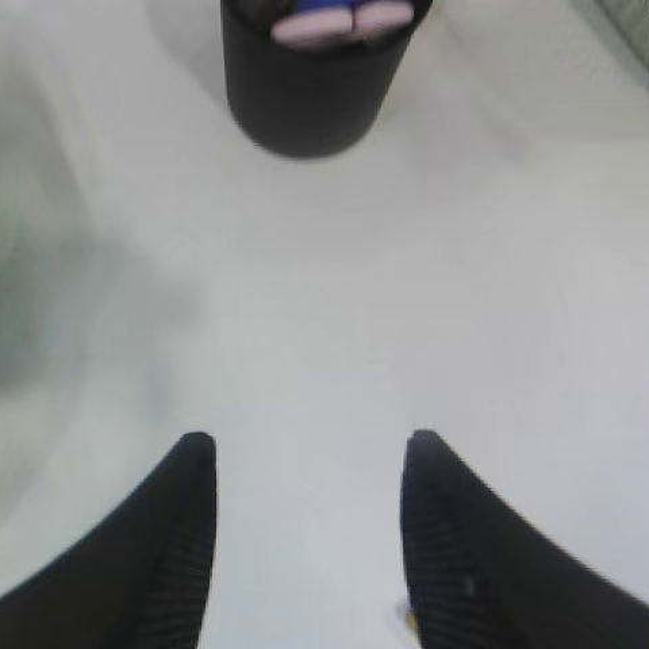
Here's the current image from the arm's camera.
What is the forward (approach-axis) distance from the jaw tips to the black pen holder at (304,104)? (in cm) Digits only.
18.6
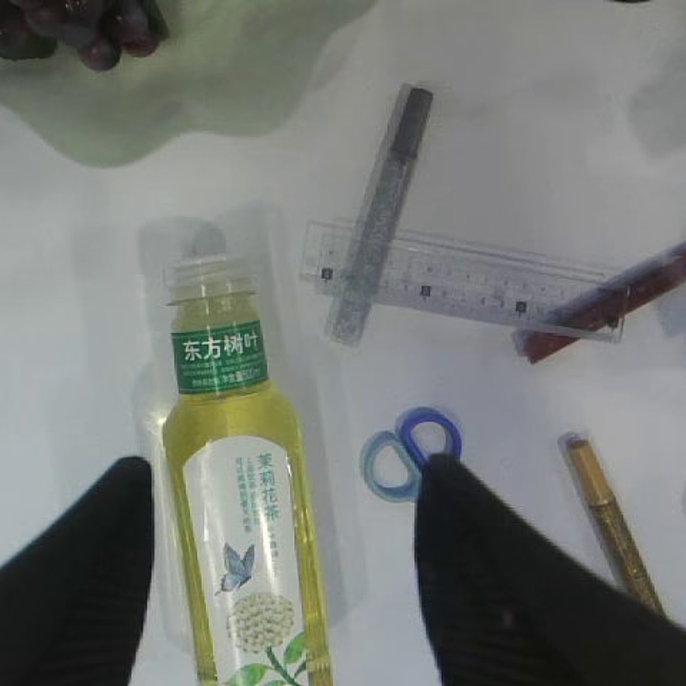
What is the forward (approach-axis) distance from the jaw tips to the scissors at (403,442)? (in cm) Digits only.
21.0
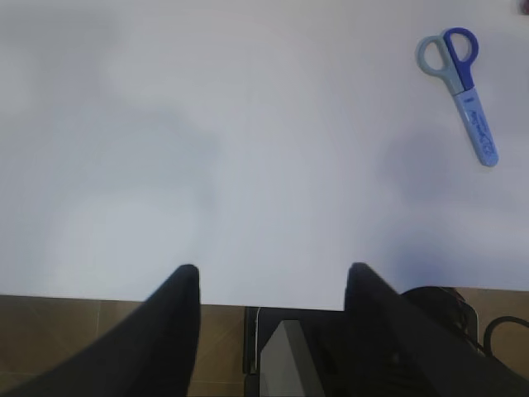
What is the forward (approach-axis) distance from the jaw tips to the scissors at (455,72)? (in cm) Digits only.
26.2
